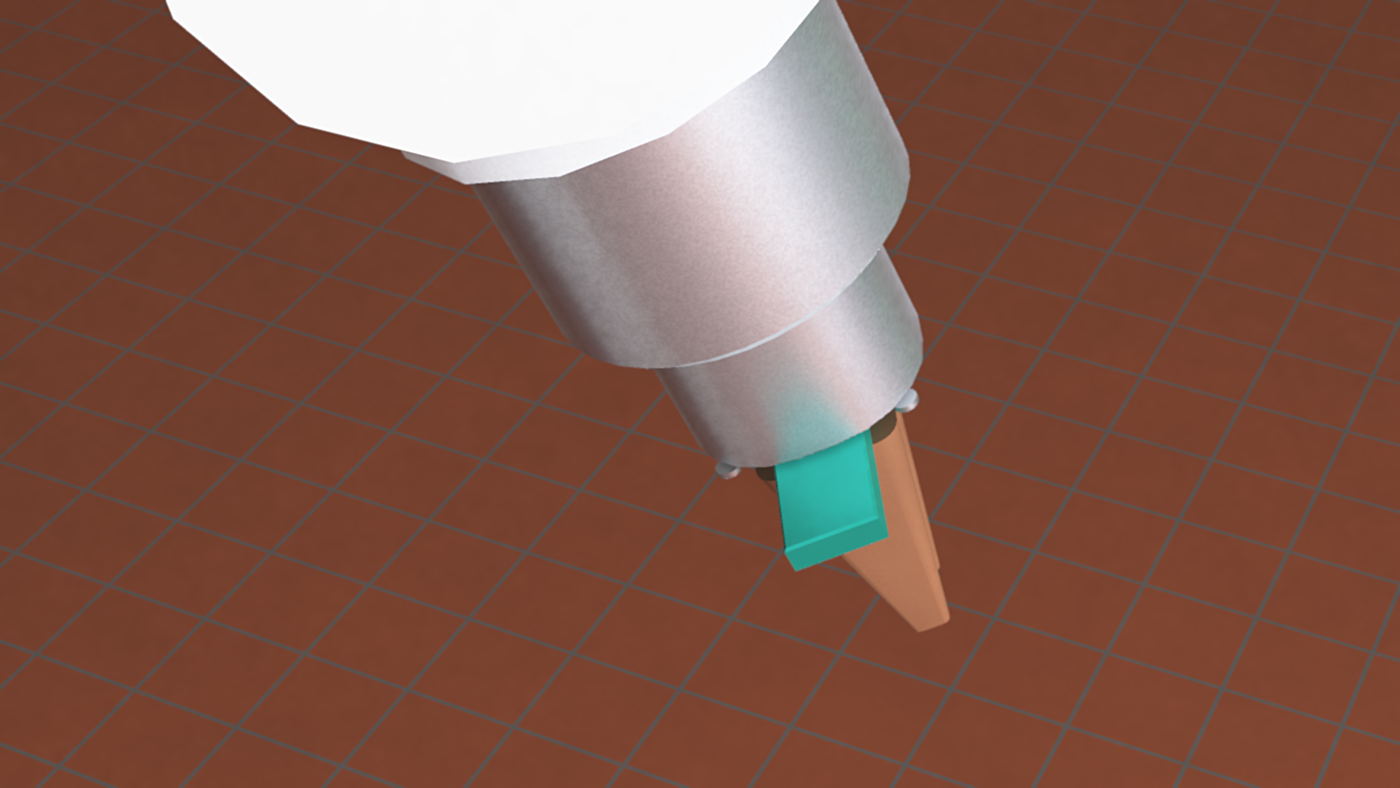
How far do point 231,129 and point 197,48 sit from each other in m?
0.098

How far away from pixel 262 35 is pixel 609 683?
703 mm

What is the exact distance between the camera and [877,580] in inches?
19.87

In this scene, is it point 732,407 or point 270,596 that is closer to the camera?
point 732,407

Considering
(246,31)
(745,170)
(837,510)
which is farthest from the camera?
(837,510)

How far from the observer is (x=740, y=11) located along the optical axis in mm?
378

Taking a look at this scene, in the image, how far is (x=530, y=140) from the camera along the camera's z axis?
0.379 m

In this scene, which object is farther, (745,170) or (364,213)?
(364,213)

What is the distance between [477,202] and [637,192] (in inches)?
36.66

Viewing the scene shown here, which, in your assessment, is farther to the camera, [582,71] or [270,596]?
[270,596]

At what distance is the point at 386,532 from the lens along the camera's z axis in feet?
3.660

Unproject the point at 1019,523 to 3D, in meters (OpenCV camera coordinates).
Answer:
(0.139, 0.056, 1.123)

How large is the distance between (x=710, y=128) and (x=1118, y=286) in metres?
0.890

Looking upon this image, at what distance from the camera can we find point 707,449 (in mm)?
478

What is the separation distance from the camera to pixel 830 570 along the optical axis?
43.17 inches

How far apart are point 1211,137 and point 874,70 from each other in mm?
194

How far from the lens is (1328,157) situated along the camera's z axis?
1.382 meters

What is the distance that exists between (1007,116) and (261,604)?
54.5 centimetres

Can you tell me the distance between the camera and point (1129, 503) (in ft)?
3.725

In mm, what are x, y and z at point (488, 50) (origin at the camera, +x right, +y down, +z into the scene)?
(-30, -49, 368)

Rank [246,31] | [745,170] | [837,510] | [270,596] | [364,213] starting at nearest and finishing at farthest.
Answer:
[246,31], [745,170], [837,510], [270,596], [364,213]

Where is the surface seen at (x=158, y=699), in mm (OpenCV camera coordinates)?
(-216, 122, 1028)

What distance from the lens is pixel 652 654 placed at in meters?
1.052
